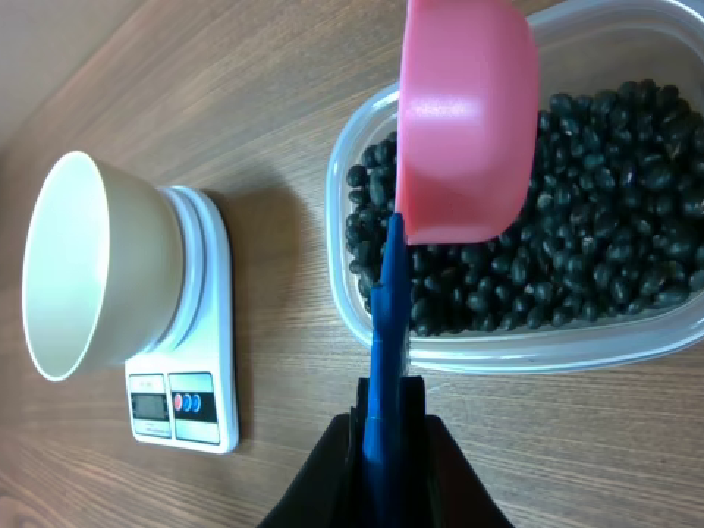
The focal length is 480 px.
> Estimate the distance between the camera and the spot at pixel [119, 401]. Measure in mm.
516
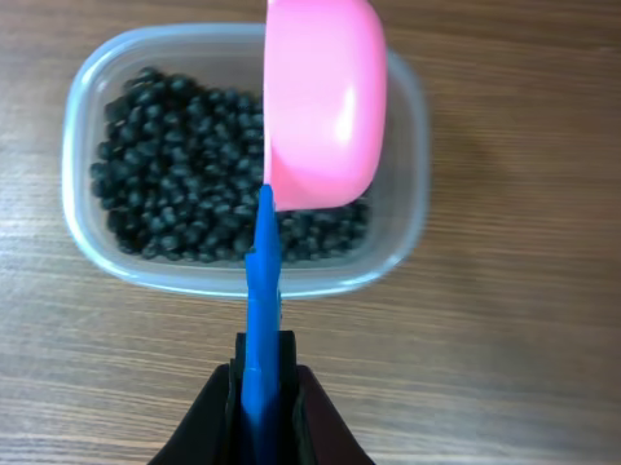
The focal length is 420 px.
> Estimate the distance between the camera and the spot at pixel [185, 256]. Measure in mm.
200
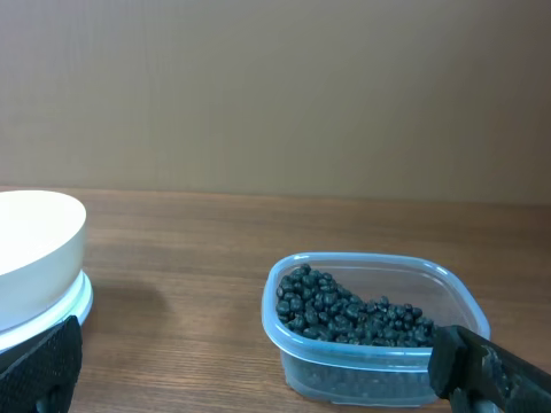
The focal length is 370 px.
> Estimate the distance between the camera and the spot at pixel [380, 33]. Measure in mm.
528
